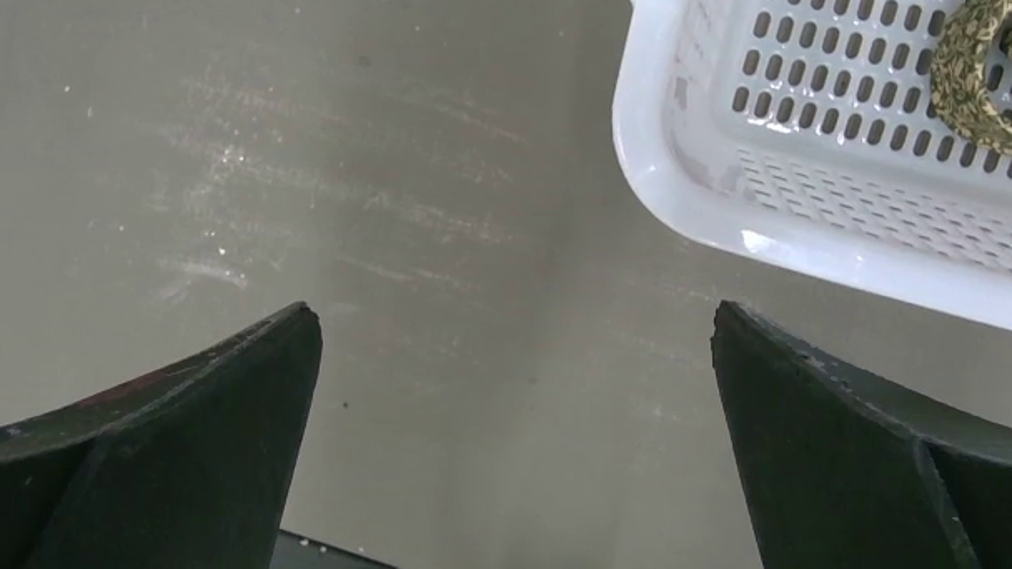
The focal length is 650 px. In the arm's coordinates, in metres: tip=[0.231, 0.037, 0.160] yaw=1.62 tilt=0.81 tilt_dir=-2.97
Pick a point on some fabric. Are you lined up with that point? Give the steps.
Fabric: pixel (962, 105)
Where the gripper would land if lowered vertically: (561, 249)
Error right in the picture ≈ 0.155 m
Error up in the picture ≈ 0.061 m
Picture right, in the arm's axes = (cos(yaw), sin(yaw)) = (cos(1.62), sin(1.62)) = (-0.049, 0.999)
Picture up, in the arm's axes = (-sin(yaw), cos(yaw)) = (-0.999, -0.049)
Move = error right * picture right + error up * picture up = 0.155 * (-0.049, 0.999) + 0.061 * (-0.999, -0.049) = (-0.069, 0.152) m
Goal = tip + move = (0.231, 0.037) + (-0.069, 0.152) = (0.162, 0.189) m
Distance to move = sqrt((-0.069)^2 + 0.152^2) = 0.167 m
Lined up (within 0.02 m)? 0.167 >= 0.02, so no
